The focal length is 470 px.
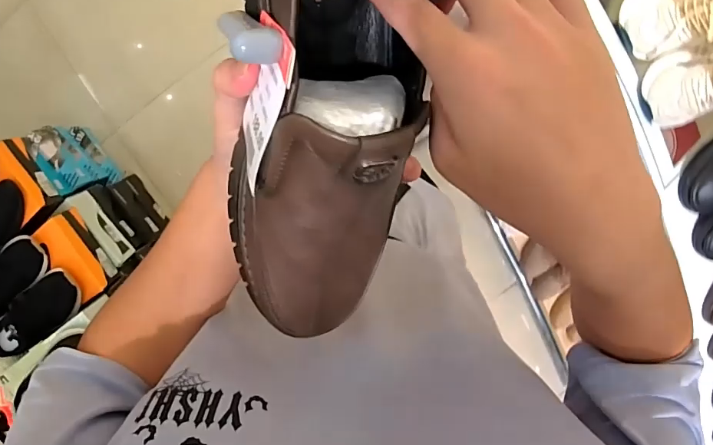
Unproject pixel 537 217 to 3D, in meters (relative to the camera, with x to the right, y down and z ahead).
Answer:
(0.070, -0.002, 0.172)

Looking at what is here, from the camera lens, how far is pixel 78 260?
85.7 cm

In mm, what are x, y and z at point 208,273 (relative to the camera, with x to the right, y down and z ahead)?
(-100, 35, 310)

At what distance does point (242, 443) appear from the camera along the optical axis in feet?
0.689

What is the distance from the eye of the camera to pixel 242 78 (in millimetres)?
203

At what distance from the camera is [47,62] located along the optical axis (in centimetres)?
130.6

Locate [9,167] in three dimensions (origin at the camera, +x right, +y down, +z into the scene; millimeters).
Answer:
(-726, -118, 793)

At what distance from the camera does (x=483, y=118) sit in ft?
0.537

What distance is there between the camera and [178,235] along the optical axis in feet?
0.986

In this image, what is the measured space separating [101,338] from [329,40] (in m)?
0.257

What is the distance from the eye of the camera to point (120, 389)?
277 mm

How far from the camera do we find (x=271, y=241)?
0.227 m

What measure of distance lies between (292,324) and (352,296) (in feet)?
0.124

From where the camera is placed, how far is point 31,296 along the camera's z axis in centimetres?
81.9
